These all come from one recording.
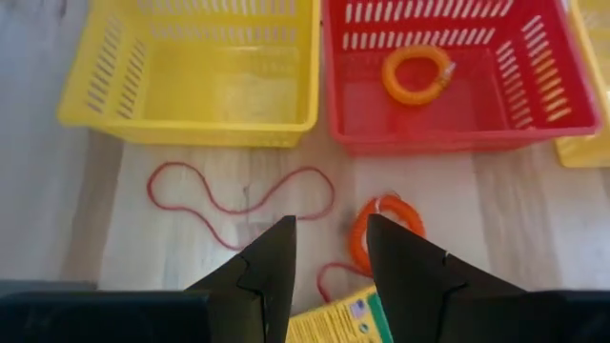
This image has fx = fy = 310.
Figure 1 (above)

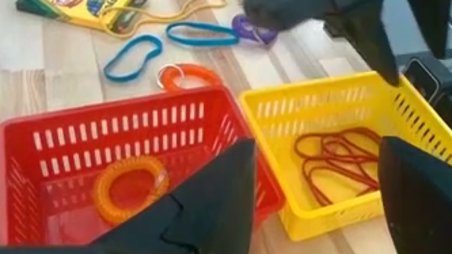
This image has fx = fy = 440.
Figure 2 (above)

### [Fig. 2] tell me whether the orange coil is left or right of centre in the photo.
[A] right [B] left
B

